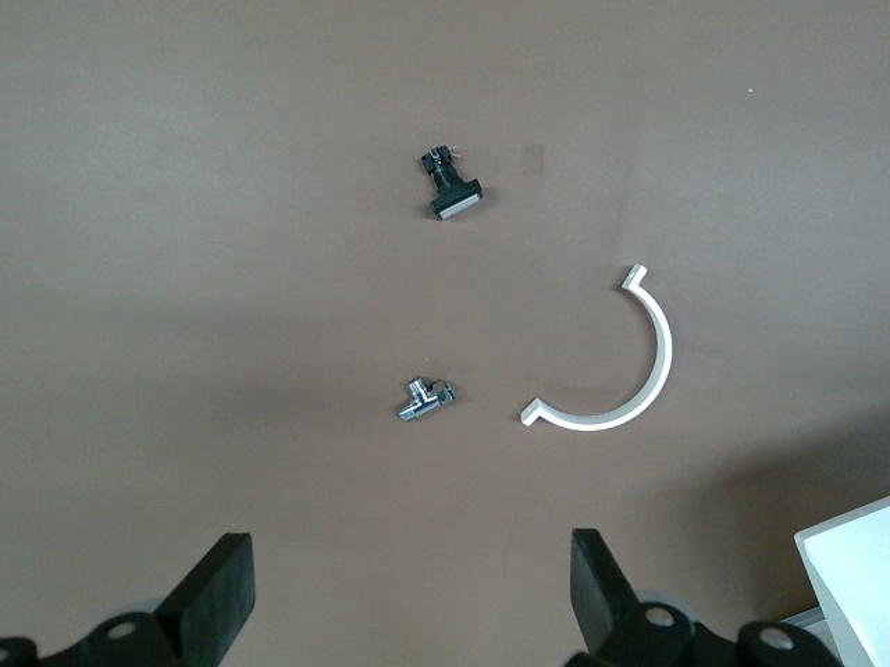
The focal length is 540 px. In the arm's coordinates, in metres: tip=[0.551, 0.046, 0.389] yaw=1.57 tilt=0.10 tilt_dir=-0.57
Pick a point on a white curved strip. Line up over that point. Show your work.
White curved strip: at (598, 423)
Going straight down, the gripper lands at: (459, 334)
Gap right in the image ≈ 0.141 m
Gap up in the image ≈ -0.092 m
Image right, in the arm's axes = (cos(yaw), sin(yaw)) = (cos(1.57), sin(1.57)) = (0.001, 1.000)
Image up, in the arm's axes = (-sin(yaw), cos(yaw)) = (-1.000, 0.001)
Move = gap right · image right + gap up · image up = 0.141 · (0.001, 1.000) + (-0.092) · (-1.000, 0.001) = (0.092, 0.141) m
New position = tip + move = (0.551, 0.046) + (0.092, 0.141) = (0.643, 0.187) m
Length of the move = √(0.092² + 0.141²) = 0.168 m
Lined up before the move (within 0.02 m)? 0.168 ≥ 0.02, so no
